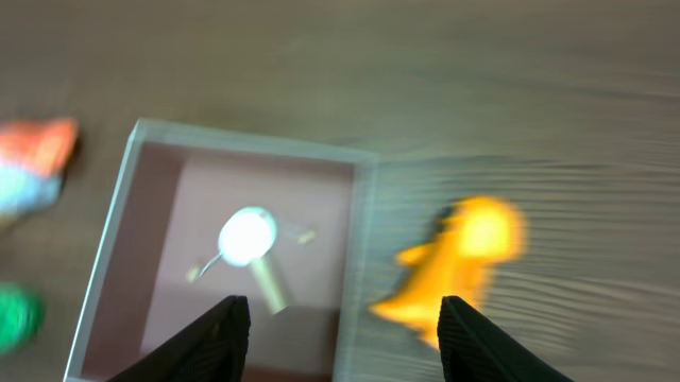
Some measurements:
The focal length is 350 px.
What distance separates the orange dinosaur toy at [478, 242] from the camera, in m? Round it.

0.29

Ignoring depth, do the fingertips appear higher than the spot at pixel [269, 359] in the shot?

yes

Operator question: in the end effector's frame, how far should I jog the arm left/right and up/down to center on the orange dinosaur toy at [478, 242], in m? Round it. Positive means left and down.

-0.12, 0.09

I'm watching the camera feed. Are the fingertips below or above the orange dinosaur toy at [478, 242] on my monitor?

below

